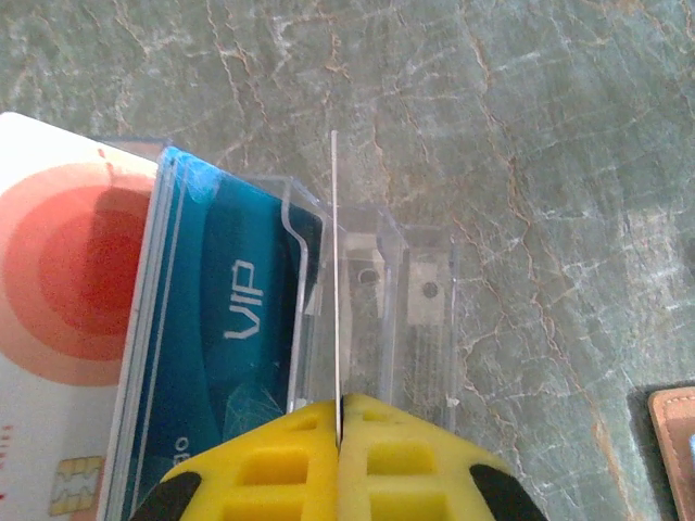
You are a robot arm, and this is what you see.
### Quick one: how much further out is the spot at pixel (x=478, y=26) than the spot at pixel (x=297, y=204)?
7.5 centimetres

### In this picture, how far from the camera is the spot at pixel (x=250, y=110)?
21.1 centimetres

### In terms of distance from the camera, does the blue VIP card at (x=223, y=327) exceed the spot at pixel (x=317, y=162)? Return a boolean.
false

### Given 36 centimetres, is the spot at pixel (x=520, y=105) nearer the camera than that? Return a boolean.
true

### how far away is the spot at pixel (x=626, y=415) from the camera in this shot
16.1 centimetres

### What is the direct line distance between the spot at pixel (x=520, y=105) and the blue VIP card at (x=223, y=327)?
16.5 centimetres

### Let me check the distance from the spot at pixel (x=478, y=26) to the spot at pixel (x=317, y=162).
10.1 centimetres

